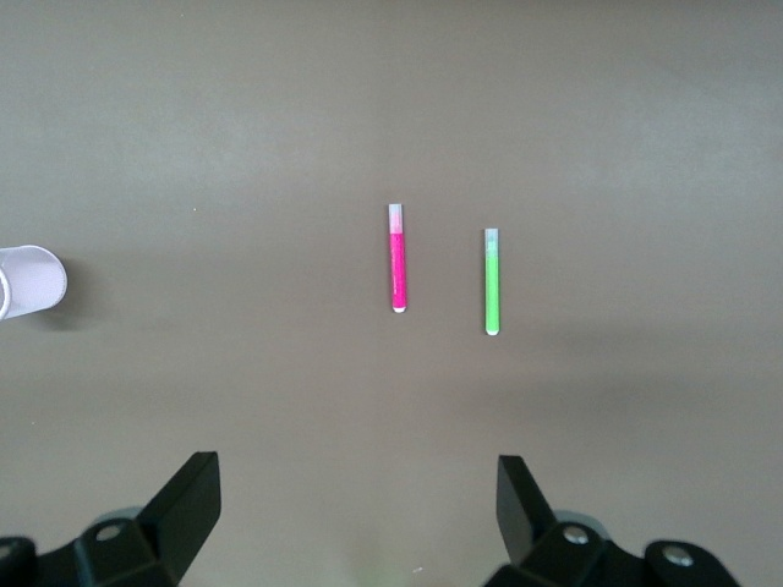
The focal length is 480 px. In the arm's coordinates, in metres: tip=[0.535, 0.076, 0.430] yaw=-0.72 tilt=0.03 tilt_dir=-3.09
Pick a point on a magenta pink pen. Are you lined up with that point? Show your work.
Magenta pink pen: at (395, 208)
Spot straight below the gripper: (390, 295)
Offset right in the picture ≈ 0.008 m
Offset up in the picture ≈ 0.107 m
Picture right, in the arm's axes = (cos(yaw), sin(yaw)) = (cos(-0.72), sin(-0.72)) = (0.752, -0.659)
Picture up, in the arm's axes = (-sin(yaw), cos(yaw)) = (0.659, 0.752)
Move = offset right · picture right + offset up · picture up = 0.008 · (0.752, -0.659) + 0.107 · (0.659, 0.752) = (0.077, 0.075) m
Goal = tip + move = (0.535, 0.076) + (0.077, 0.075) = (0.612, 0.151) m
Length of the move = √(0.077² + 0.075²) = 0.107 m
Lined up (within 0.02 m)? 0.107 ≥ 0.02, so no
